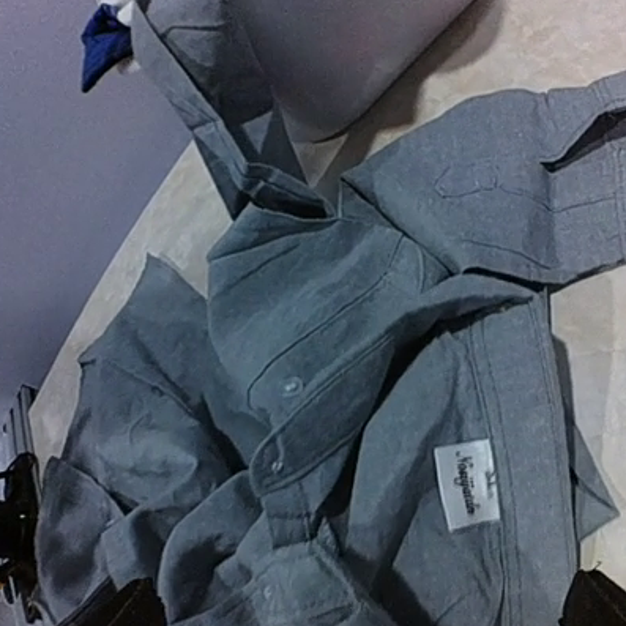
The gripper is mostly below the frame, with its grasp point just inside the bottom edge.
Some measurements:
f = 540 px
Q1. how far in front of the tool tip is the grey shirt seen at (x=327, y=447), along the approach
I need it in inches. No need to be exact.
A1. 4 in

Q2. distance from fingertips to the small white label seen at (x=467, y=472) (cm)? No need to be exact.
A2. 11 cm

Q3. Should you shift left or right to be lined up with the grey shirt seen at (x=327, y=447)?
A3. left

